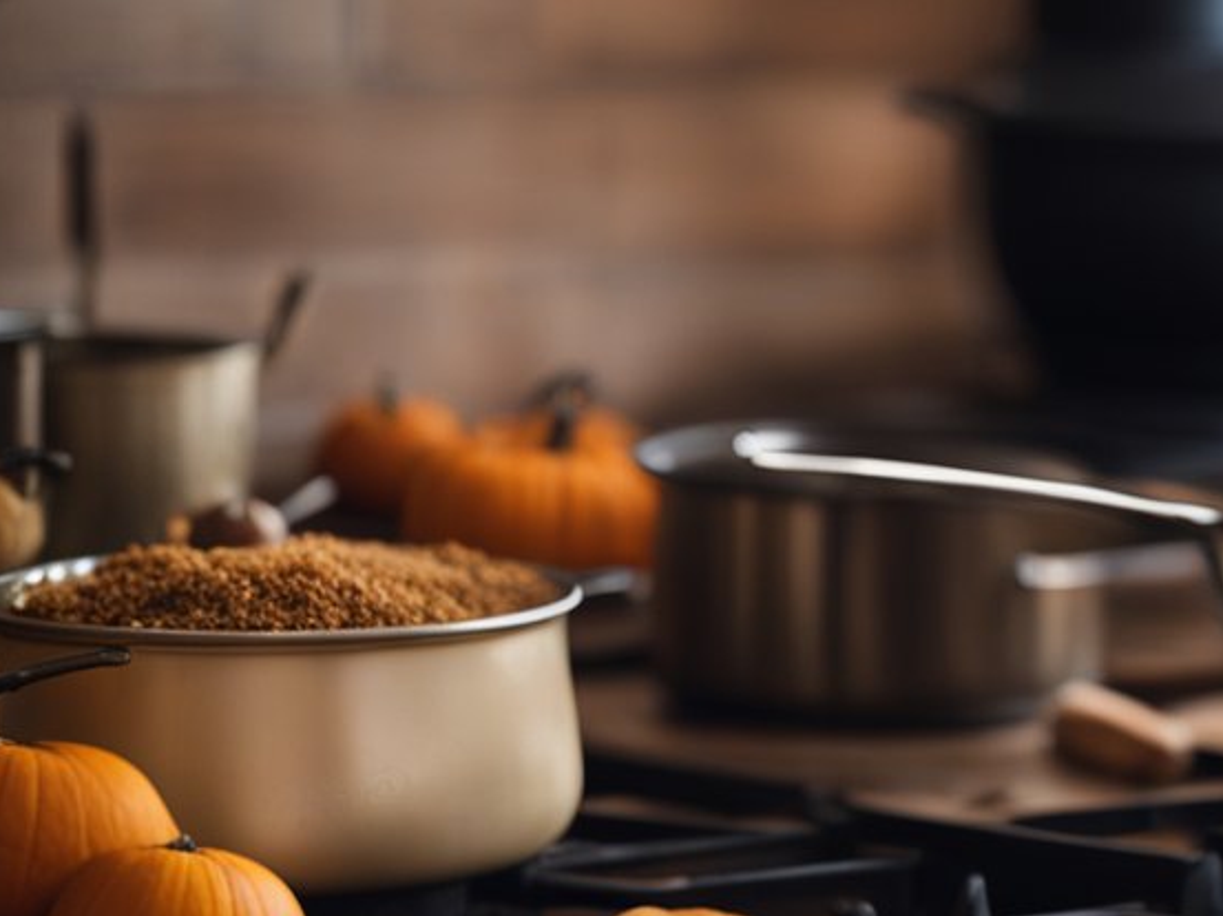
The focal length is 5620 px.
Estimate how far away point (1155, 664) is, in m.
2.22
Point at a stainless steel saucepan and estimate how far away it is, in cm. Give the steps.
Pixel: (876, 574)
Opposite edges: (657, 567), (1206, 529)
Apparent span = √((1206 − 657)² + (567 − 529)²) = 550 px
True span ≈ 18.5 cm
Depth = focal length × true span ÷ apparent span = 5620 × 18.5 ÷ 550 = 189.0 cm
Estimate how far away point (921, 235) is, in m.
2.55
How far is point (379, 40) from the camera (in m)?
2.31
